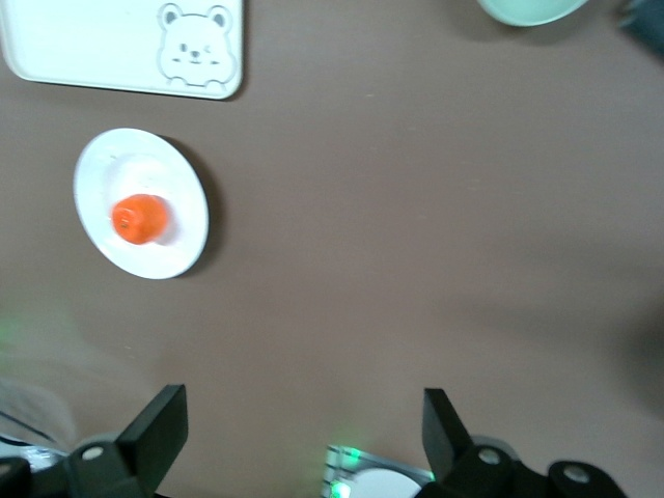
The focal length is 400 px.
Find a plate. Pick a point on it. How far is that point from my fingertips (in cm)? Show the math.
Where the fingertips would meet: at (308, 396), depth ≈ 16.4 cm
Plate: at (166, 252), depth ≈ 62.7 cm
Forward = object depth - fingertip depth = 62.7 - 16.4 = 46.3 cm
Right of the fingertips ≈ -25.2 cm
Down from the fingertips ≈ -5.7 cm
Straight-line distance = √(forward² + right² + down²) = √(46.3² + (-25.2)² + (-5.7)²) = 53.0 cm
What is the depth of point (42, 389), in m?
0.831
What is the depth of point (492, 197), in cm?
49.4
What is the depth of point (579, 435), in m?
0.560
